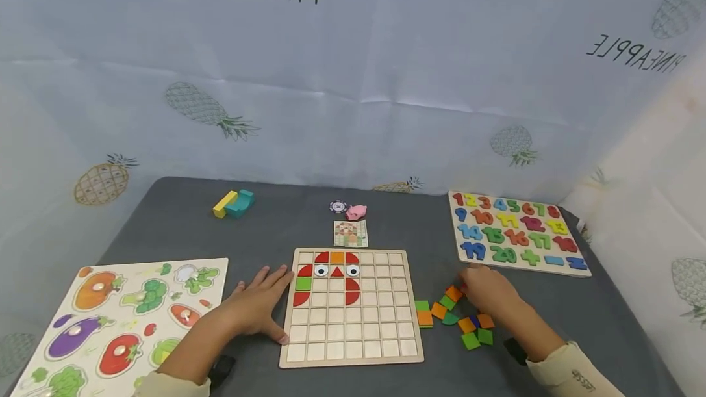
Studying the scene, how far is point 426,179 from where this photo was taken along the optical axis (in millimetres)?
716

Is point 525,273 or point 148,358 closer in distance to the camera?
point 148,358

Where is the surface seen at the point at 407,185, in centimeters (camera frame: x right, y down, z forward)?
(13.6, -3.7, 73.2)

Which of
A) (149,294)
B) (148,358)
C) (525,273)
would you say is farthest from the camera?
(525,273)

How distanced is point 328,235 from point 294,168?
188 millimetres

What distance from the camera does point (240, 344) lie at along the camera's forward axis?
18.33 inches

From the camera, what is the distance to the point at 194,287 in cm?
52.6

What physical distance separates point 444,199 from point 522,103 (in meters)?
0.303

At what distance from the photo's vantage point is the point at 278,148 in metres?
0.628

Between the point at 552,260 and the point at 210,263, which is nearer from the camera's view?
the point at 210,263

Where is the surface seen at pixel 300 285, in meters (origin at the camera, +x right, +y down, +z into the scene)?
(-0.093, 0.173, 0.544)

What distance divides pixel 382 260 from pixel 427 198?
23.9 cm

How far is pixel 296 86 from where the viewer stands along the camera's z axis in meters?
0.509

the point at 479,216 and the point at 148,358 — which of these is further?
the point at 479,216

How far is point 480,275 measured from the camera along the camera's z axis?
48.2cm

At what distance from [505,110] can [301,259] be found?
0.510 meters

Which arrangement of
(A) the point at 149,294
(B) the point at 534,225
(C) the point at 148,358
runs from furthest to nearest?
(B) the point at 534,225
(A) the point at 149,294
(C) the point at 148,358

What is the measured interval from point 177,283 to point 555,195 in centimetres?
88.1

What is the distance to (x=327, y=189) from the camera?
0.759 meters

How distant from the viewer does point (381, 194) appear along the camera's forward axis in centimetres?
75.0

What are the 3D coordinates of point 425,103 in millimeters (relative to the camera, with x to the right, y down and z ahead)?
(135, -197, 545)

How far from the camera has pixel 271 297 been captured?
0.464 meters

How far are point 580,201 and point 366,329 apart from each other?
68.0cm
